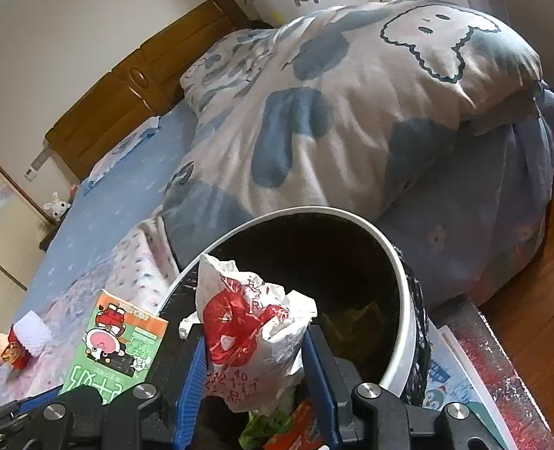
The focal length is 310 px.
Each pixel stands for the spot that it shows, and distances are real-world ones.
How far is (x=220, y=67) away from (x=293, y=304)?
5.694 feet

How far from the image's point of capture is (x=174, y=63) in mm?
1933

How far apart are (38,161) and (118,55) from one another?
3.632 ft

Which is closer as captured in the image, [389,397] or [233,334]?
[389,397]

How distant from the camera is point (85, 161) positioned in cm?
207.7

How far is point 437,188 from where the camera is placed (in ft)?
1.229

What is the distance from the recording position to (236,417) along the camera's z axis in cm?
22.4

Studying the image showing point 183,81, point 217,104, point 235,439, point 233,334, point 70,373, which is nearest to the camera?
point 233,334

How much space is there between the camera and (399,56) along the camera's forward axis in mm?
294

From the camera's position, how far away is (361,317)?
27.1 cm

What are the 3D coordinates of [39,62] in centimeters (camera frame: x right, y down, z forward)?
(-179.5, -134.1, 163.1)

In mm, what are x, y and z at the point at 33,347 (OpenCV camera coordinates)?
(-395, 192, 360)

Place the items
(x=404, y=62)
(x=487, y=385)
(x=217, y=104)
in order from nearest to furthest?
(x=404, y=62)
(x=487, y=385)
(x=217, y=104)

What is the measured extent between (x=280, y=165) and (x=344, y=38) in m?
0.236

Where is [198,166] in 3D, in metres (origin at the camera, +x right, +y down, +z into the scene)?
(-0.106, -0.081, 0.410)

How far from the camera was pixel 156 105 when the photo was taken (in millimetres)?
2039

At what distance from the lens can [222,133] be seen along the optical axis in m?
0.447

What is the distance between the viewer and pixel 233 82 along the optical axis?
1.003 metres

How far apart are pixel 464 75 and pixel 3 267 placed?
99.64 inches

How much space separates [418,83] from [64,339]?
1.865ft

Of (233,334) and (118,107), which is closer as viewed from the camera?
(233,334)

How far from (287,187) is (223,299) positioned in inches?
8.48

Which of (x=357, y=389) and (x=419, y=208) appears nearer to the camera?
(x=357, y=389)
